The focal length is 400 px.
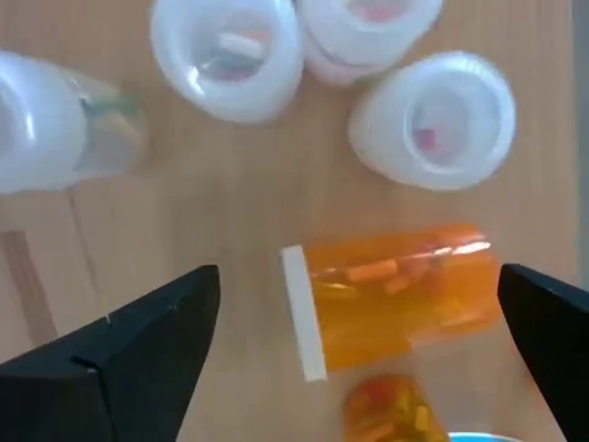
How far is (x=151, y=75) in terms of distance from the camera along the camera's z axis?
15.0cm

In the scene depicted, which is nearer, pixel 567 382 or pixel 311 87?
pixel 567 382

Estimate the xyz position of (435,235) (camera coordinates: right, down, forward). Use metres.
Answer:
(0.057, 0.006, 0.158)

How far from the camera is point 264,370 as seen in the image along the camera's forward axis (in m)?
0.17

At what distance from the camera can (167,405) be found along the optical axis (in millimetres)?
81

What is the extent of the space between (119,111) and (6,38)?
22.3cm

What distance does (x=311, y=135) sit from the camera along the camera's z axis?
154 millimetres

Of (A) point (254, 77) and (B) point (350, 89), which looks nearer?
(A) point (254, 77)

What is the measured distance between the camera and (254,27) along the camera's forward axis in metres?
0.09

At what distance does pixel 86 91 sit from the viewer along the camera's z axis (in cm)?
11.3

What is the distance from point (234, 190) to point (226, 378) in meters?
0.08

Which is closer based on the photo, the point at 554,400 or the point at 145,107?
the point at 554,400

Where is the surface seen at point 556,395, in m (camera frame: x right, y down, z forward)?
(0.057, 0.038, 0.081)

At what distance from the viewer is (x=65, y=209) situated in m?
0.31

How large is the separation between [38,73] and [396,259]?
0.397ft

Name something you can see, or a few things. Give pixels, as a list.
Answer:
- clear bottle (26, 123)

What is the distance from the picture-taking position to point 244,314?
0.548ft

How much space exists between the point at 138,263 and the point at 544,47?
0.594ft
